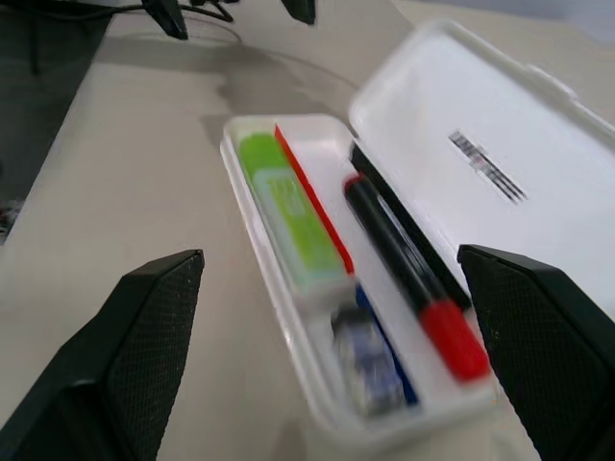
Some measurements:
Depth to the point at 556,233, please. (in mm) About 176 mm.
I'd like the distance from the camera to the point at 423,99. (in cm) It's about 24.8 cm away.
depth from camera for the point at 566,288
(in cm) Roughly 6.9 cm.
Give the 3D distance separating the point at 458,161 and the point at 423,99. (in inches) Looks like 2.2 in.
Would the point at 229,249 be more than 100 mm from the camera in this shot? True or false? True.
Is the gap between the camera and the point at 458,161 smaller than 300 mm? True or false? True.
